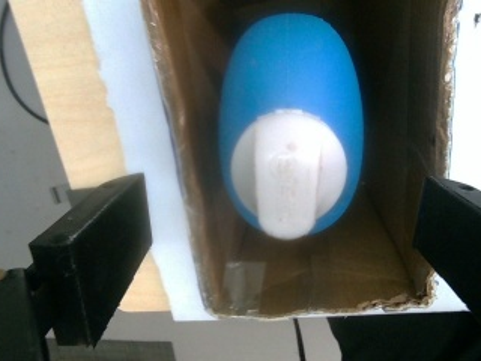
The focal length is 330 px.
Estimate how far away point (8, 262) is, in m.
1.236
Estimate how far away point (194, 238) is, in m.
0.139
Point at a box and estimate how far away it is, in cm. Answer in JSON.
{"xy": [352, 269], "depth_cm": 15.7}
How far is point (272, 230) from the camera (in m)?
0.087
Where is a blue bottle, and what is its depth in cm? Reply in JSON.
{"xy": [290, 125], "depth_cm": 8.6}
